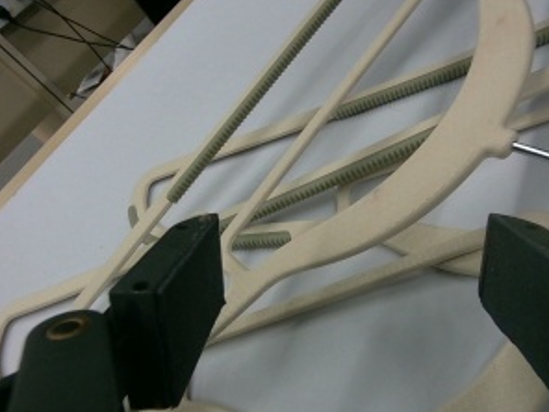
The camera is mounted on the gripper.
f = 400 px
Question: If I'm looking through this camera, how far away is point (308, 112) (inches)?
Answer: 9.3 inches or so.

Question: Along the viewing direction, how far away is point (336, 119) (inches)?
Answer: Looks like 8.8 inches.

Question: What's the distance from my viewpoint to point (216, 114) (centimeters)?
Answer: About 28.8 centimeters.

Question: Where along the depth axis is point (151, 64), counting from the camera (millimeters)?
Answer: Somewhere near 399 millimeters.

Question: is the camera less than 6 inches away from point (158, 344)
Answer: Yes

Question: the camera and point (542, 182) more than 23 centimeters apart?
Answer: No

